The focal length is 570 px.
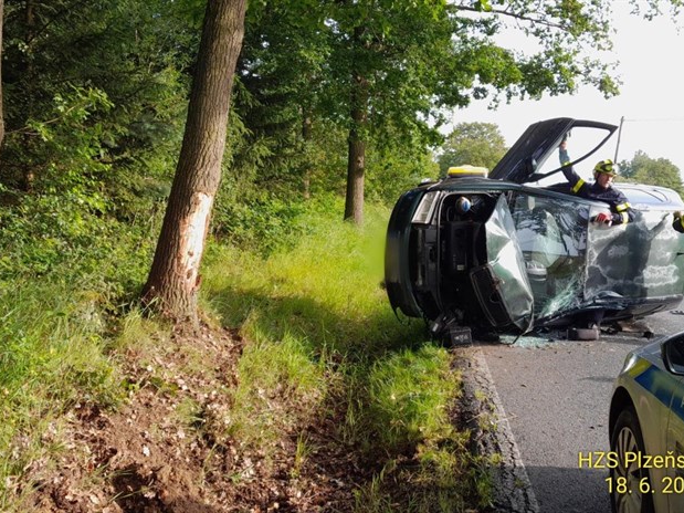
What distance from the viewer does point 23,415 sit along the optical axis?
352cm

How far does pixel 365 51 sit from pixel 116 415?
11579 millimetres

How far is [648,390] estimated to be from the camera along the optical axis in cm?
265

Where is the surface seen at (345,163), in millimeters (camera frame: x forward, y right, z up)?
(21047, 122, 3432)

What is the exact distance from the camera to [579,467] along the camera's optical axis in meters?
3.84

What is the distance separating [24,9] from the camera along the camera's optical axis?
709cm

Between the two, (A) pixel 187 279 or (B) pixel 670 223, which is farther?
(B) pixel 670 223

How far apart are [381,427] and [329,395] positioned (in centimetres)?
91

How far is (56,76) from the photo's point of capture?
7.33 m

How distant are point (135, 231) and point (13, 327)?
4497 millimetres

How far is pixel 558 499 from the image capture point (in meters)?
3.48

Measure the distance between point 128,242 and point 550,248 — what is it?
5.30 meters

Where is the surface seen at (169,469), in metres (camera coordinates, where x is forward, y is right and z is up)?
(3.73, -1.12, -1.39)

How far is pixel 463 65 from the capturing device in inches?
584

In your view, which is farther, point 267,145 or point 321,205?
point 321,205

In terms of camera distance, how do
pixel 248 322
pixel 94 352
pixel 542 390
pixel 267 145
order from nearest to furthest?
1. pixel 94 352
2. pixel 542 390
3. pixel 248 322
4. pixel 267 145

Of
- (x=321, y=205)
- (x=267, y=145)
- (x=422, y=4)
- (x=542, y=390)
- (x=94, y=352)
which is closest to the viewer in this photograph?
(x=94, y=352)

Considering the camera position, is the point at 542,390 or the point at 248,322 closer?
the point at 542,390

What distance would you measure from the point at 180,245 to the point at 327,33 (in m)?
9.57

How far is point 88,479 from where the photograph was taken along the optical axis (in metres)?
3.46

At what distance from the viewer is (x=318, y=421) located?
5.11 metres

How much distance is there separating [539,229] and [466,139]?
65960mm

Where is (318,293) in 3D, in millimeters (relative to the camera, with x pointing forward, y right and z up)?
(8438, -342, -545)
